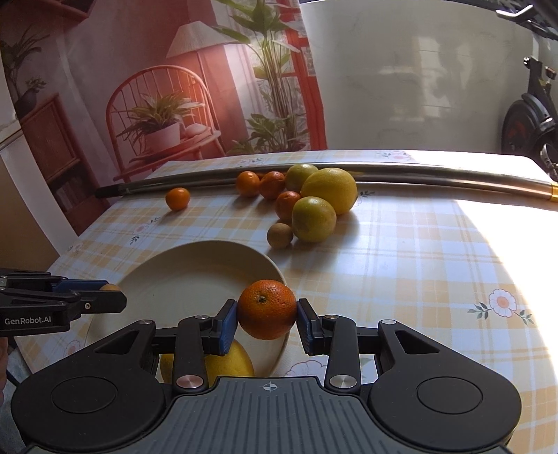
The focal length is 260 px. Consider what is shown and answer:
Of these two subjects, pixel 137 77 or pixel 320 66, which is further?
pixel 320 66

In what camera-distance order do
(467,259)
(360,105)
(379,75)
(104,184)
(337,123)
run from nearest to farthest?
1. (467,259)
2. (104,184)
3. (379,75)
4. (360,105)
5. (337,123)

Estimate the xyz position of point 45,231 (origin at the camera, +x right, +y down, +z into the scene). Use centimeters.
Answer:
(-104.6, -6.1, 89.9)

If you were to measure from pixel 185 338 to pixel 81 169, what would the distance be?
105.3 centimetres

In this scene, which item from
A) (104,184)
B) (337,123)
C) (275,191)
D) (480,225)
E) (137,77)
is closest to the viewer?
(480,225)

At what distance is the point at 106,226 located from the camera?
0.451m

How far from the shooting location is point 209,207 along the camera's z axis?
1.277 feet

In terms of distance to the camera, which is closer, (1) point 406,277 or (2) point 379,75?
(1) point 406,277

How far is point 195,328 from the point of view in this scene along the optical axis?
8.9cm

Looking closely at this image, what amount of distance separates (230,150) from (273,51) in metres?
0.475

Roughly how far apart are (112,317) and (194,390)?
0.231 metres

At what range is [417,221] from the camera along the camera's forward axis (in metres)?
0.259

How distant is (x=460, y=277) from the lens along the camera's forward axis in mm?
188

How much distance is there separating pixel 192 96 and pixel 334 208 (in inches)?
33.72

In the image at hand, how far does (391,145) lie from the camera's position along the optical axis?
1243 mm

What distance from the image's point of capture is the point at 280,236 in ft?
0.885

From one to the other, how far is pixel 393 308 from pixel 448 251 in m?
0.093

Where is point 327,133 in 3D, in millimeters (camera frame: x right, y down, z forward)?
(323, -595, 1296)

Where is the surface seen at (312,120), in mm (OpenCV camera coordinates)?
(209, -571, 1096)

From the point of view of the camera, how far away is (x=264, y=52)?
85.6 centimetres

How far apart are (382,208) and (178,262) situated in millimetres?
246

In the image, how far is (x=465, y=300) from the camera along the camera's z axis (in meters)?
0.170
